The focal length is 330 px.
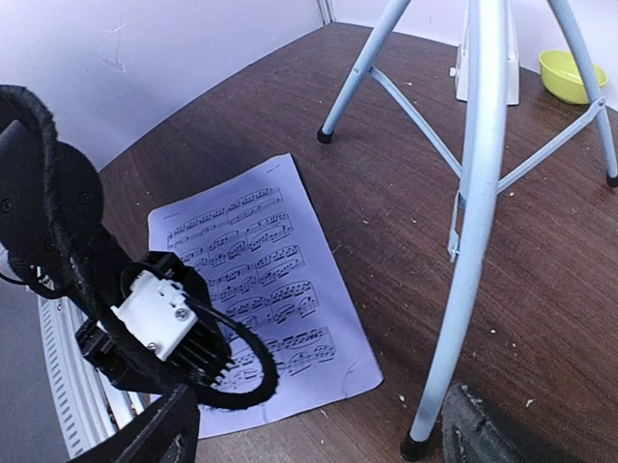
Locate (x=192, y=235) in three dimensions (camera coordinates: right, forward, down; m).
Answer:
(-0.143, 0.370, 0.008)

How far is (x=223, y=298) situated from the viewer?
0.31m

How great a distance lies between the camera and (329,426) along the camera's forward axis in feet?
0.71

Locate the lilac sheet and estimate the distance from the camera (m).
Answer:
[280, 251], 0.326 m

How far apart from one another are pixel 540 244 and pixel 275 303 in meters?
0.26

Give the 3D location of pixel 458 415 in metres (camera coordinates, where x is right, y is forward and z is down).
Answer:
(0.041, 0.077, 0.053)

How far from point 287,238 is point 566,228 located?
28.9 centimetres

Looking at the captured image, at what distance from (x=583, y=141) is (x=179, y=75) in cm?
73.5

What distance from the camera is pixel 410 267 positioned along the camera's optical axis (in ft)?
0.93

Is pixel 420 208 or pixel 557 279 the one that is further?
pixel 420 208

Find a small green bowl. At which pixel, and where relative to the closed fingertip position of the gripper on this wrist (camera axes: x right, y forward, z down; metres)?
[574, 73], offset (0.408, 0.269, -0.299)

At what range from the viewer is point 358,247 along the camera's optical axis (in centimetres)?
30.8

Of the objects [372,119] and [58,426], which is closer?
[58,426]

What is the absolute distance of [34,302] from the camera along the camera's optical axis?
1.226 ft

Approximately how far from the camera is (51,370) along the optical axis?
0.29m

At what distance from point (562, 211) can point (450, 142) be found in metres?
0.16

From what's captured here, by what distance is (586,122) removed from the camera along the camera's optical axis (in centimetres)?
18.6

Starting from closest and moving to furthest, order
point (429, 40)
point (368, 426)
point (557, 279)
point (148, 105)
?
1. point (368, 426)
2. point (557, 279)
3. point (429, 40)
4. point (148, 105)

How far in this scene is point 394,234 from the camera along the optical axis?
1.005 feet
